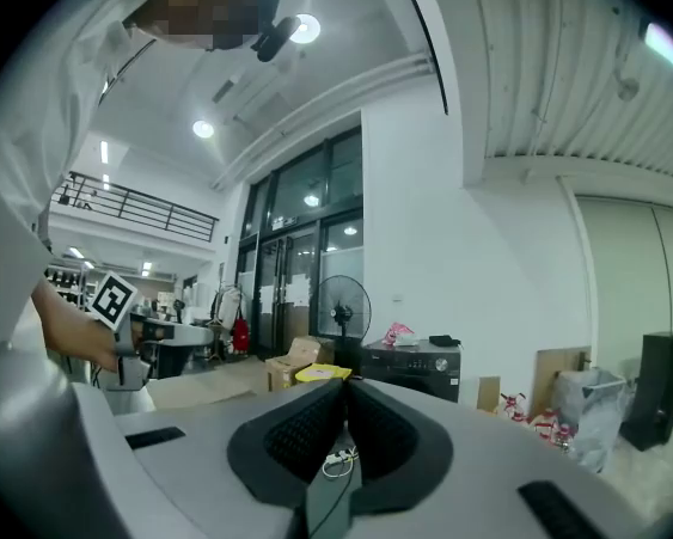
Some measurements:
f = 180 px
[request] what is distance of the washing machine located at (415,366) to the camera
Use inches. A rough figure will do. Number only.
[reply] 34
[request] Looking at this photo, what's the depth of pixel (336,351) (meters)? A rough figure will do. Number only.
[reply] 2.21
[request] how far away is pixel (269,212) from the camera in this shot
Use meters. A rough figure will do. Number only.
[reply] 3.96
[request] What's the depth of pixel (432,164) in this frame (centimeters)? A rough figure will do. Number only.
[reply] 184
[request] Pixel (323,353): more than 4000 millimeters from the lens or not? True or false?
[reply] false
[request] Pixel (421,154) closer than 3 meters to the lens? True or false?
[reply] true
